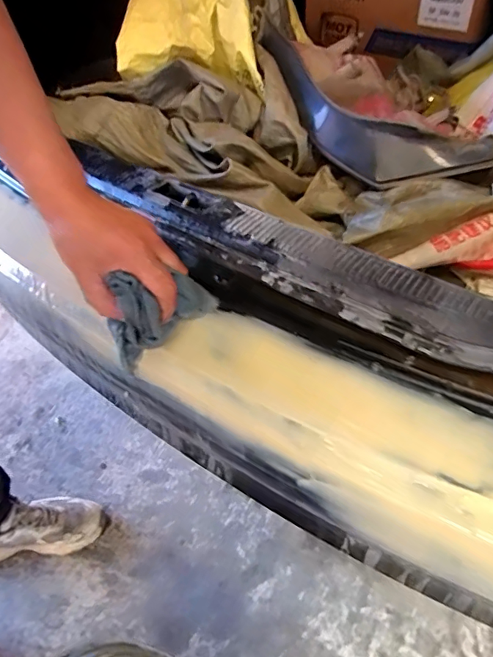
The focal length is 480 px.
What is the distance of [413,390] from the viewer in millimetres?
403

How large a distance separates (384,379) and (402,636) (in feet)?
2.186

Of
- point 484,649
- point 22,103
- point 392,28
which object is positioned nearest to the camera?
point 22,103

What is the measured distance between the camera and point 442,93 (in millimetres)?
785

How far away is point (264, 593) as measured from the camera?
90.8 cm

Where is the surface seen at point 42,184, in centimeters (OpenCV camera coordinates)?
(-17.3, -12.2, 41.4)

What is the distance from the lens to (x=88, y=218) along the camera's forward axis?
0.420 meters

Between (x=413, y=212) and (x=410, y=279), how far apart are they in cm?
18.3

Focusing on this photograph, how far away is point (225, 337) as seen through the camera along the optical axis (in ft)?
1.529

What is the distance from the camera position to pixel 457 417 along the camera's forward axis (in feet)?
1.264

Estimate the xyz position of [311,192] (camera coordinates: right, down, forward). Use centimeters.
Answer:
(9.8, -20.3, 71.5)

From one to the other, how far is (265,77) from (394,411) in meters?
0.572

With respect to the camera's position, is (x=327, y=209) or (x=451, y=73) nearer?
(x=327, y=209)

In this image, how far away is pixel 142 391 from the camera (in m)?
0.522

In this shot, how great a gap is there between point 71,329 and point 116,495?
0.646 meters

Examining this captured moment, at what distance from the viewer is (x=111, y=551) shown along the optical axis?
0.986 metres

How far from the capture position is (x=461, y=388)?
0.393m

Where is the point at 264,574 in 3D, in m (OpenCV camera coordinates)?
(0.035, 0.472, 0.931)

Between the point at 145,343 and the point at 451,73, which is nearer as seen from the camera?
the point at 145,343

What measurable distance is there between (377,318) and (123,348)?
246 mm

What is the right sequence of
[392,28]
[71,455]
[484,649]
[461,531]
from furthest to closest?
[71,455]
[392,28]
[484,649]
[461,531]

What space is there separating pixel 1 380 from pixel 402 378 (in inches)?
49.11

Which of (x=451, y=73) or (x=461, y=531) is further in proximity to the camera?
(x=451, y=73)
